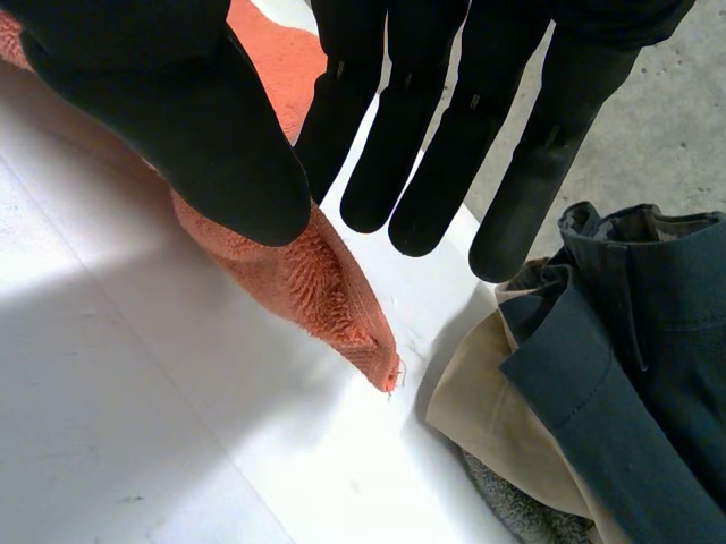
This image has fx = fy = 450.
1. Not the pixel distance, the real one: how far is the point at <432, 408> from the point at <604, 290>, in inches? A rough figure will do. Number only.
4
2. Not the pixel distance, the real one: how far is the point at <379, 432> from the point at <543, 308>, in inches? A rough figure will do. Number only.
4
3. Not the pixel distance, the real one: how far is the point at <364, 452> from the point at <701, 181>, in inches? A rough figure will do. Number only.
22
